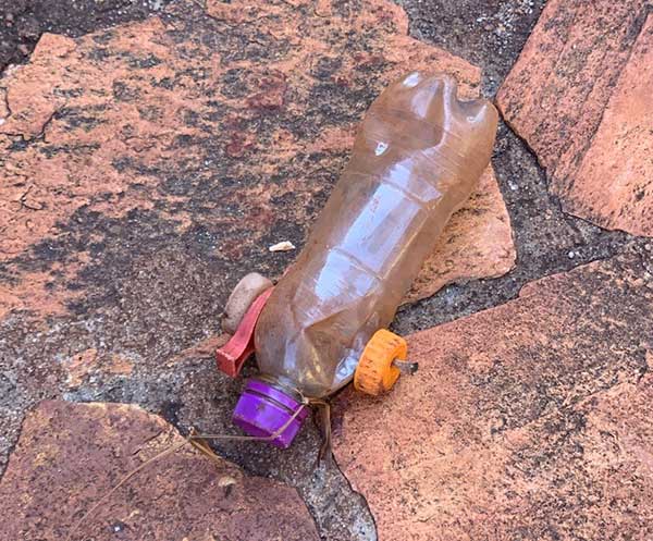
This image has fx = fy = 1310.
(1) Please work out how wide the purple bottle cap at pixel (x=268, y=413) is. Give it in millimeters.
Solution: 30 millimeters
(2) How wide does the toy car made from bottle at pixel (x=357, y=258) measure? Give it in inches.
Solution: 2.1 inches
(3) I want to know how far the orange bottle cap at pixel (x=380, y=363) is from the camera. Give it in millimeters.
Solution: 590 millimeters
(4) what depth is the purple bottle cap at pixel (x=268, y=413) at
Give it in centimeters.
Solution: 57.9 centimeters
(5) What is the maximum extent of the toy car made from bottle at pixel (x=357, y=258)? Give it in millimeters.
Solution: 201 millimeters
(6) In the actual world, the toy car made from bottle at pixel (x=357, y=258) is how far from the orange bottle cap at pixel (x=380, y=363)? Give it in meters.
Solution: 0.077 meters
